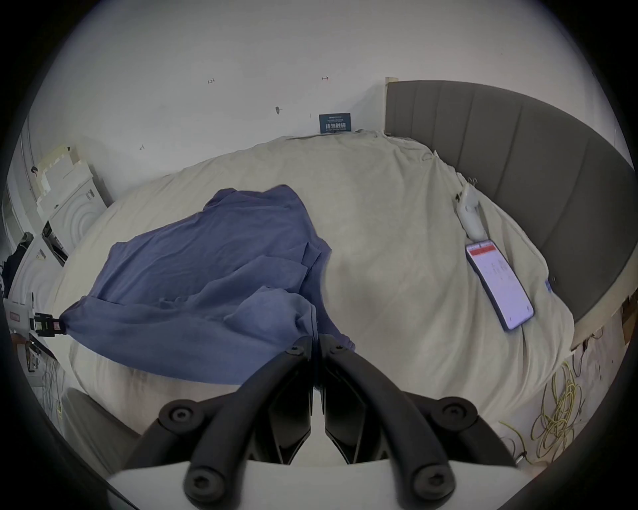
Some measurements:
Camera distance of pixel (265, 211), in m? 0.351 meters
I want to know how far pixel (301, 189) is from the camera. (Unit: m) 0.422 meters
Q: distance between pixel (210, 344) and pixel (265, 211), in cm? 25.4 centimeters
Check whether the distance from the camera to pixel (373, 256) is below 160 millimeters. No
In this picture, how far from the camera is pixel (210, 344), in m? 0.189 meters
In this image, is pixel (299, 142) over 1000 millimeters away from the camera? No
